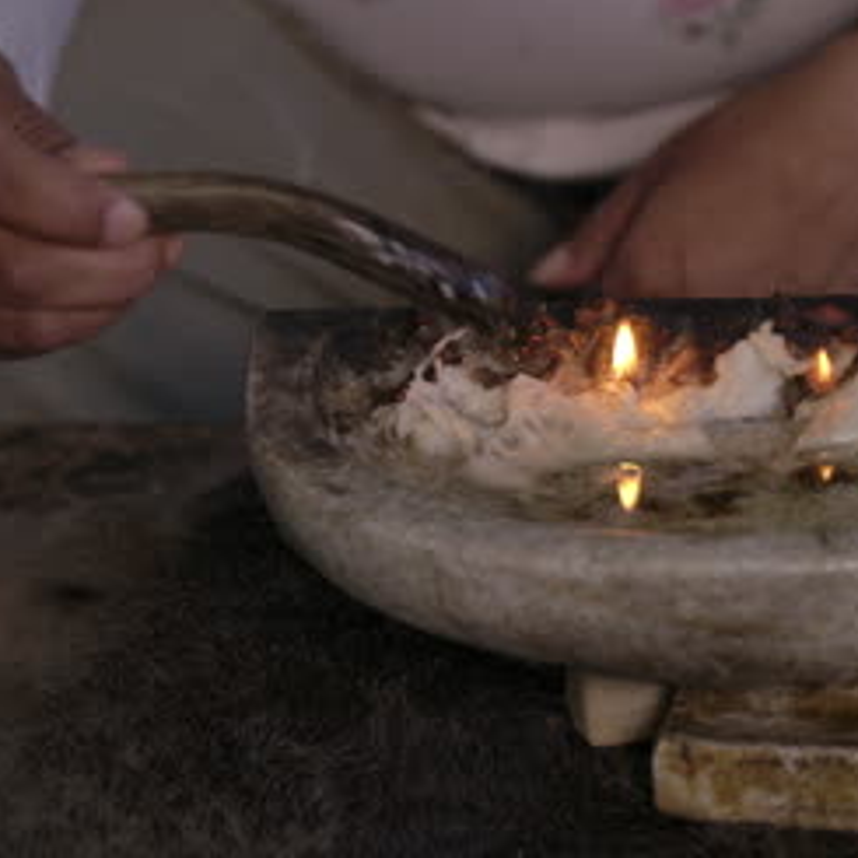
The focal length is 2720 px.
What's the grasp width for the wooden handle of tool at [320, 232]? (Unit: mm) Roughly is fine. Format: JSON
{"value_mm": 22}

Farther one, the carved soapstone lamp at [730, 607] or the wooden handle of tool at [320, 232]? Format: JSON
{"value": "wooden handle of tool"}

